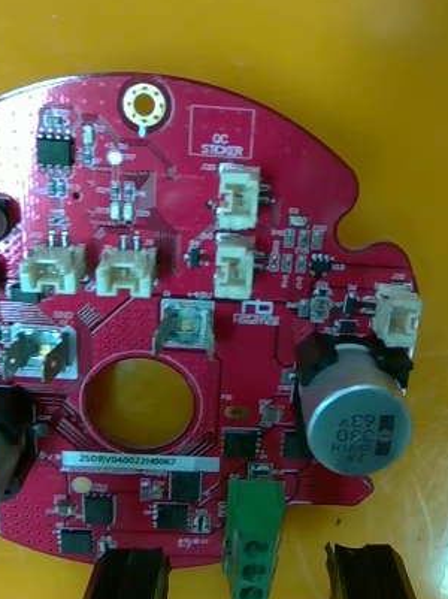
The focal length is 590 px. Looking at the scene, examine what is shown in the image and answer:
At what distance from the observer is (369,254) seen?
9.3 cm

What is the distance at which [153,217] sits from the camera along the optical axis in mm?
90

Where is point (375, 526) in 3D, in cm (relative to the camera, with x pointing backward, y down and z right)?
(-11.6, 4.5, 3.0)

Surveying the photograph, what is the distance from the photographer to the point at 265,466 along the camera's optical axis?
0.107m

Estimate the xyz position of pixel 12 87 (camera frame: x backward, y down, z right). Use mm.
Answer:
(-99, -35, -35)

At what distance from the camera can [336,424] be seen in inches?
3.33

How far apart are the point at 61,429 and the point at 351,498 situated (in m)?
0.054

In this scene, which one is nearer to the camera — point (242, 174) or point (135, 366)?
point (242, 174)

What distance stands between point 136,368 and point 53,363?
1.8 centimetres

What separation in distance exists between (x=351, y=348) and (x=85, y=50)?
6.6cm

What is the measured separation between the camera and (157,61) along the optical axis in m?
0.098

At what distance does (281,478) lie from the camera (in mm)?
108

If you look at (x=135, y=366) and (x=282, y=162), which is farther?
(x=135, y=366)

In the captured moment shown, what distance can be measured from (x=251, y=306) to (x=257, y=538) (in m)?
0.038

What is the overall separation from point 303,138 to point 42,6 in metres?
0.049

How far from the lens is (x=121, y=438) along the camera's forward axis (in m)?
0.110

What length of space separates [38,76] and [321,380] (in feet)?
0.223

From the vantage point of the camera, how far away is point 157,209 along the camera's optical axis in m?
0.090

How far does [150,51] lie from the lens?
9.7 centimetres

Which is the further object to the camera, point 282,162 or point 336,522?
point 336,522

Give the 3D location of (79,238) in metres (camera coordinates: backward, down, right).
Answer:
(-0.091, -0.009, -0.022)
